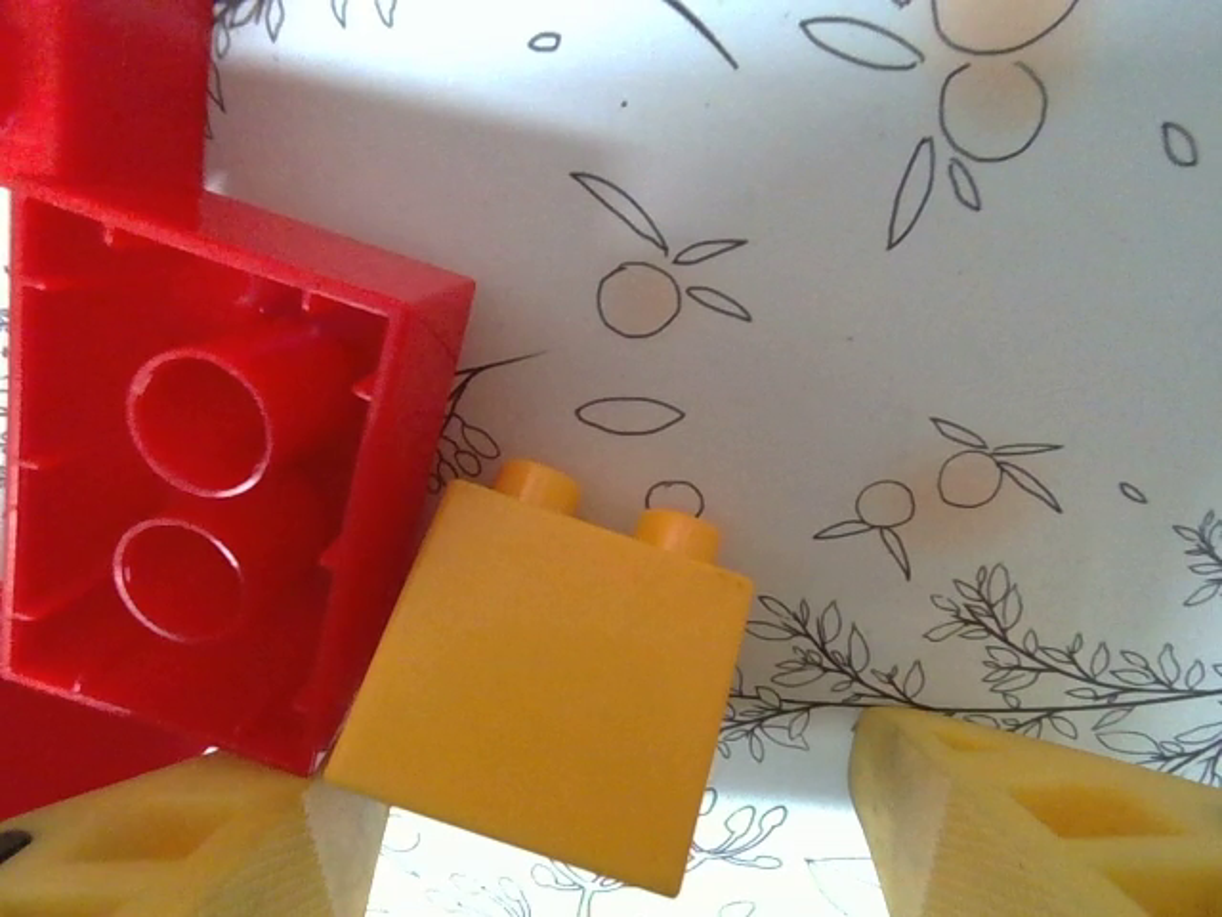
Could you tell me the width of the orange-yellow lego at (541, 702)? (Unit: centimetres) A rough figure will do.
3
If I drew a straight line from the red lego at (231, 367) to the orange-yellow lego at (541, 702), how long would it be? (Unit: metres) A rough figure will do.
0.04
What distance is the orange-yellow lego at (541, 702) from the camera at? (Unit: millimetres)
69
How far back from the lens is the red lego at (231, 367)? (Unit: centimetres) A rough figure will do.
6
